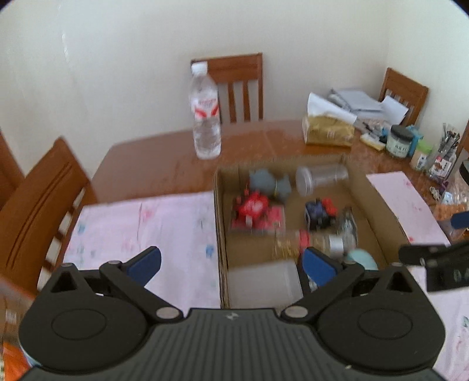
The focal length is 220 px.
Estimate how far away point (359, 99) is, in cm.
104.6
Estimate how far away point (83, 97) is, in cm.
100.7
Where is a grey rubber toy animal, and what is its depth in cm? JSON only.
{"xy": [263, 181], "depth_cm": 34.9}
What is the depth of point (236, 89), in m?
1.115
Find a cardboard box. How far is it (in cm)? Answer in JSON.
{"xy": [381, 236], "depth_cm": 27.8}
